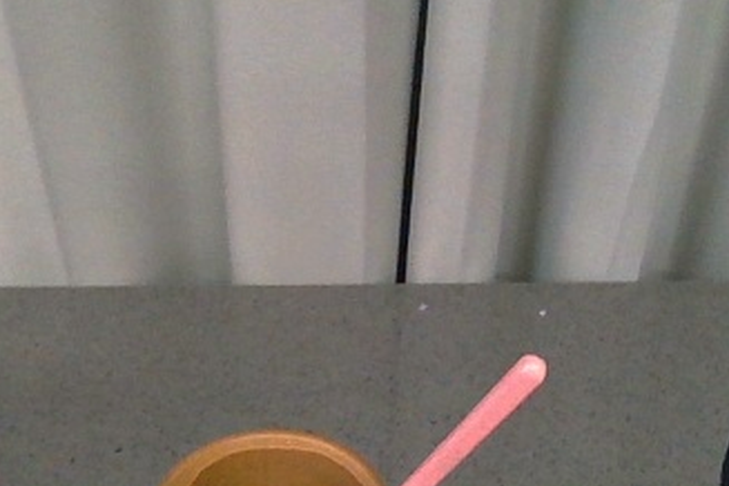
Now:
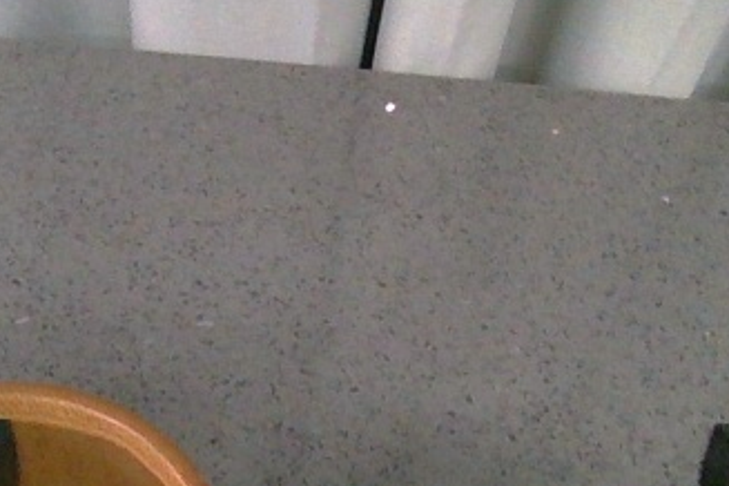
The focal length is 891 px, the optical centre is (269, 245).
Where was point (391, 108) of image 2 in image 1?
[423, 307]
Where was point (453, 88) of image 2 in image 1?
[465, 290]
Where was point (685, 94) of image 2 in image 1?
[633, 278]
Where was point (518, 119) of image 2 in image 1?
[515, 306]
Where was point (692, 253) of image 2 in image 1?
[648, 384]
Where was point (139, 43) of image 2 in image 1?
[238, 282]
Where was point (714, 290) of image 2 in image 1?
[666, 407]
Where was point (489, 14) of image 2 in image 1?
[484, 236]
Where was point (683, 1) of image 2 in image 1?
[616, 214]
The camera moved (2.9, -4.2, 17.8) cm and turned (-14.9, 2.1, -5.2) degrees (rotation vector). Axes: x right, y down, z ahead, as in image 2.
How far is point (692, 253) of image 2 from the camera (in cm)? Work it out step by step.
In image 1: (648, 384)
Lens distortion: small
Without the rotation = (648, 384) rotated by (14.9, -2.1, 5.2) degrees = (603, 182)
Shift in x = 603 − 692 = -89 px
Pixels from centre = 603 − 269 = 334 px
Depth = (focal length × move right − pixels from centre × move ahead) / shift = (891 × 2.9 − 334 × 17.8) / (-89) = (2583.9 − 5945.2) / (-89) = -3361.3 / (-89) = 37.8 cm
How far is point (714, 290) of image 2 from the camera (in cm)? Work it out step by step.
In image 1: (666, 407)
Lens distortion: small
Without the rotation = (666, 407) rotated by (14.9, -2.1, 5.2) degrees = (615, 206)
Shift in x = 615 − 714 = -99 px
Pixels from centre = 615 − 269 = 346 px
Depth = (focal length × move right − pixels from centre × move ahead) / shift = (891 × 2.9 − 346 × 17.8) / (-99) = (2583.9 − 6158.8) / (-99) = -3574.9 / (-99) = 36.1 cm
